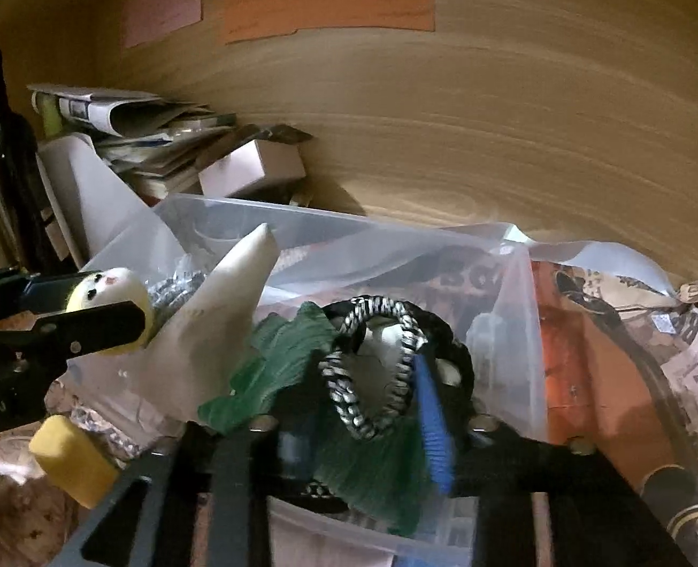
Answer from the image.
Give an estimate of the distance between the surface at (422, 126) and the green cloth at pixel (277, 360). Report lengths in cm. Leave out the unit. 21.1
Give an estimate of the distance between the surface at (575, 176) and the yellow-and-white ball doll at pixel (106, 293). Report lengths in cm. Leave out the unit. 31.8
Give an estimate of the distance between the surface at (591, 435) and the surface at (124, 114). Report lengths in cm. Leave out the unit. 42.8
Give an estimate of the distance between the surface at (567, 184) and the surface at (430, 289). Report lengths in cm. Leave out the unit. 14.8
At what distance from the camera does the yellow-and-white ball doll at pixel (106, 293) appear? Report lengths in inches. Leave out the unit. 4.7
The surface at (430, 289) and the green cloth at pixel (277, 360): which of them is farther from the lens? surface at (430, 289)
